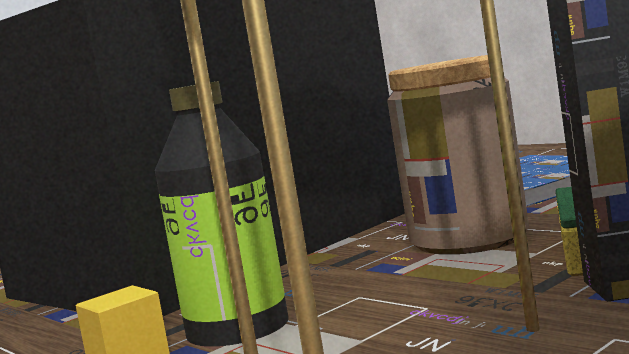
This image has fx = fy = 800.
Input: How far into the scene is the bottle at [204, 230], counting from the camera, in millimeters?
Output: The z-distance from the camera to the bottle at [204, 230] is 451 mm.
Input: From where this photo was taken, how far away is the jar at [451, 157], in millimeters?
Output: The jar at [451, 157] lies at roughly 556 mm from the camera.
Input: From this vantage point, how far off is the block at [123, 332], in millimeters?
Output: In camera coordinates, the block at [123, 332] has a depth of 433 mm.
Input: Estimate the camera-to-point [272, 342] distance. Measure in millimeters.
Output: From where the picture was taken, point [272, 342] is about 454 mm away.
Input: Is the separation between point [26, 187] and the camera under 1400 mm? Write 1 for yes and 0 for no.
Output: 1
